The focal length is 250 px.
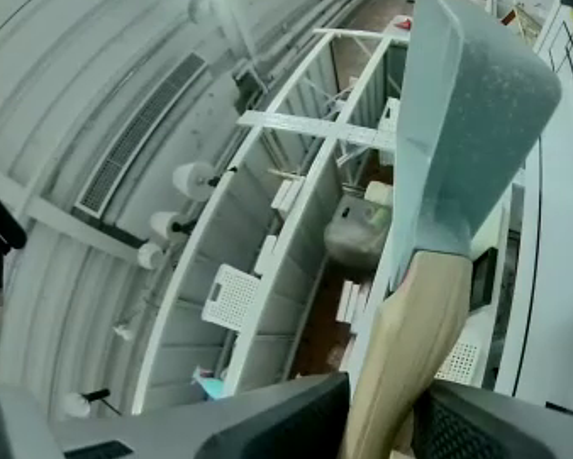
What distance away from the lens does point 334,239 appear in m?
1.049

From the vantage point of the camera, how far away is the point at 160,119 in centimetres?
166.8

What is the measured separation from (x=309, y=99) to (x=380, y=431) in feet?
6.278

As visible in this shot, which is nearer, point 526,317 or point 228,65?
point 526,317

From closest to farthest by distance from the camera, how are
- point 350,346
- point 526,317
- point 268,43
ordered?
point 526,317 → point 350,346 → point 268,43

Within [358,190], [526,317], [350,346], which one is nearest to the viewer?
[526,317]

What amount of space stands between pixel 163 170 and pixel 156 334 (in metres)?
1.101

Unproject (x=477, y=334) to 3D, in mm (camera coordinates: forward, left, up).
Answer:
(655, -620, -361)

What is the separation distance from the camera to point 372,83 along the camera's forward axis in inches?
58.88

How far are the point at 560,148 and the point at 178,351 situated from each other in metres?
1.547

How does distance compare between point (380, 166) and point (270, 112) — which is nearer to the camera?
point (270, 112)

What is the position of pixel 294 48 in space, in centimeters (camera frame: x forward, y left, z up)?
(235.7, 3.9, 177.3)

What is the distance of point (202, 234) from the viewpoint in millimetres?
1228

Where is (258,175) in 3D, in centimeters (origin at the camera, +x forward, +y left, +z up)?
(152.4, 16.4, 30.6)

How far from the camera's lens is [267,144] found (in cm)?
151.1

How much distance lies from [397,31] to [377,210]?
4.973 ft

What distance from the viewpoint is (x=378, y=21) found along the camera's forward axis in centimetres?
272.5

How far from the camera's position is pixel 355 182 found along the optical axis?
1.713 m

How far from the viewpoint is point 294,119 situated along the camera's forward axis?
1.319 meters

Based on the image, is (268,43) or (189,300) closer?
(189,300)

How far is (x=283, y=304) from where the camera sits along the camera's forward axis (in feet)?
3.942

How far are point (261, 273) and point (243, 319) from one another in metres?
0.200

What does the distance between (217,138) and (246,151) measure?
2.998ft
